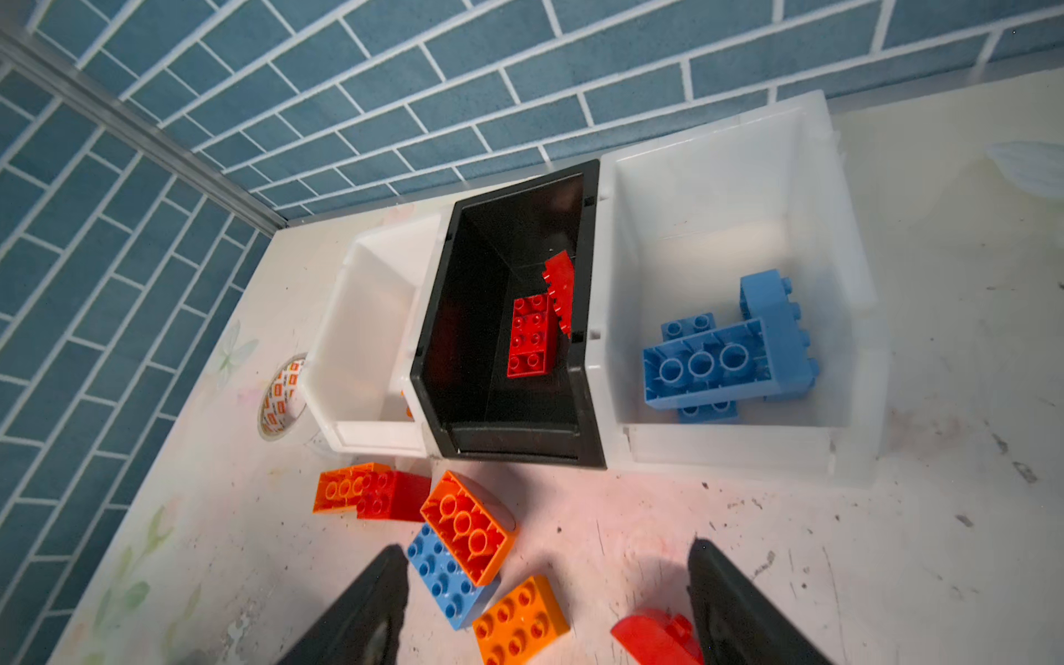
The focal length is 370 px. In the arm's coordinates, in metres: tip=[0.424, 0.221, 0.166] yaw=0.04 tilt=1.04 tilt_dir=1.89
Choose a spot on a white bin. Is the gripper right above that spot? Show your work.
White bin: pixel (719, 449)
Where the gripper would land: (650, 567)
Offset right in the picture: about 0.049 m
Offset up in the picture: about 0.049 m
Picture right, in the arm's axes = (cos(yaw), sin(yaw)) = (cos(0.04), sin(0.04)) = (0.999, 0.040)
Picture up, in the arm's axes = (-sin(yaw), cos(yaw)) = (-0.040, 0.999)
Move = offset right * picture right + offset up * picture up = 0.049 * (0.999, 0.040) + 0.049 * (-0.040, 0.999) = (0.047, 0.051) m
Target = tip + move = (0.424, 0.221) + (0.047, 0.051) = (0.471, 0.272) m
Length of the move = sqrt(0.047^2 + 0.051^2) = 0.069 m
Lined up (within 0.02 m)? 0.069 >= 0.02, so no
